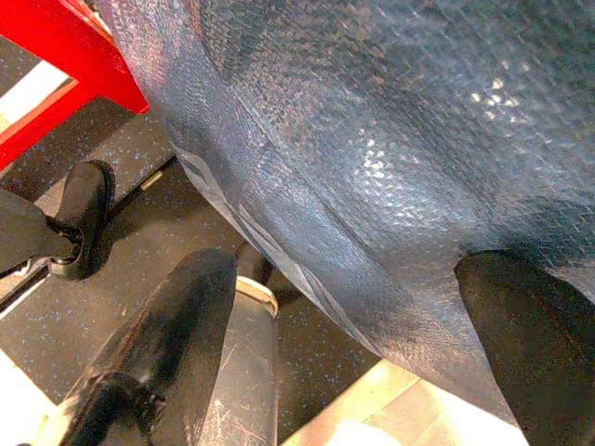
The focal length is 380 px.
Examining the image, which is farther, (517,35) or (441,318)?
(441,318)

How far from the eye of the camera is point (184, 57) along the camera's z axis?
0.500ft

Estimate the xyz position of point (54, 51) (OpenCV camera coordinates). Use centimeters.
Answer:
(-26.4, -18.2, 40.7)

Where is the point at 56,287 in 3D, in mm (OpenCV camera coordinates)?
(-392, 112, 608)

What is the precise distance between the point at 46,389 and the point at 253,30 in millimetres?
752

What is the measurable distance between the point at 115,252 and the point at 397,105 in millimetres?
616

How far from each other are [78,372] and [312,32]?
715 millimetres

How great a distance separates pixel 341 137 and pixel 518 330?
58 mm

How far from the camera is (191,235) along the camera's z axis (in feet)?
1.966

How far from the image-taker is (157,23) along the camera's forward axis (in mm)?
160

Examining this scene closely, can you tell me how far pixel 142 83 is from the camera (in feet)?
0.754

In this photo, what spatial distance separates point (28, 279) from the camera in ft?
1.985

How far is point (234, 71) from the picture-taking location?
109 mm

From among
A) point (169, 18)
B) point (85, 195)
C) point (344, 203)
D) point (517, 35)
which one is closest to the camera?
point (517, 35)

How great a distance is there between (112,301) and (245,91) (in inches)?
23.49

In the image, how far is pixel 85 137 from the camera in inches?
23.47

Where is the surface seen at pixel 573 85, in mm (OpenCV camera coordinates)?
(44, -21, 60)

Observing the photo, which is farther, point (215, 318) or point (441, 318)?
point (441, 318)

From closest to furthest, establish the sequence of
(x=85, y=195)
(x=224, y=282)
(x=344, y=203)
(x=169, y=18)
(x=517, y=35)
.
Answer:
(x=517, y=35)
(x=224, y=282)
(x=344, y=203)
(x=169, y=18)
(x=85, y=195)

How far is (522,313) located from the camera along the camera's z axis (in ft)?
0.249

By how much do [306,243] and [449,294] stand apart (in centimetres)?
6.8

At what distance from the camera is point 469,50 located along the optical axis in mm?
65
